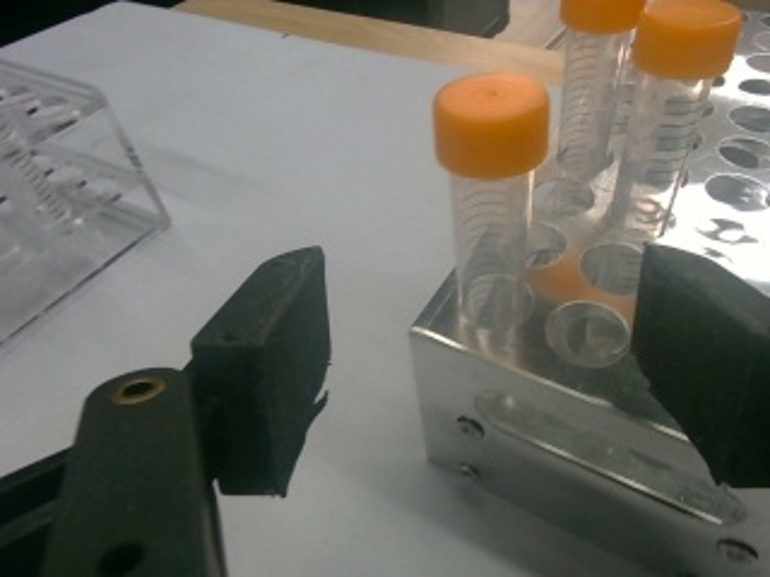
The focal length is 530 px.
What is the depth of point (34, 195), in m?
0.21
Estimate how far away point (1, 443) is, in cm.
18.9
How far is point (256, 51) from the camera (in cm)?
40.9
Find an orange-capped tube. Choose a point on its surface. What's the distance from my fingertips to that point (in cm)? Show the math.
Where the fingertips would meet: pixel (485, 318), depth: about 11.2 cm
Orange-capped tube: pixel (489, 104), depth: about 9.0 cm
Forward = object depth - fingertip depth = 9.0 - 11.2 = -2.2 cm
Right of the fingertips: about -0.1 cm
Down from the fingertips: about -3.8 cm
Total distance = sqrt(forward^2 + right^2 + down^2) = sqrt((-2.2)^2 + (-0.1)^2 + (-3.8)^2) = 4.4 cm
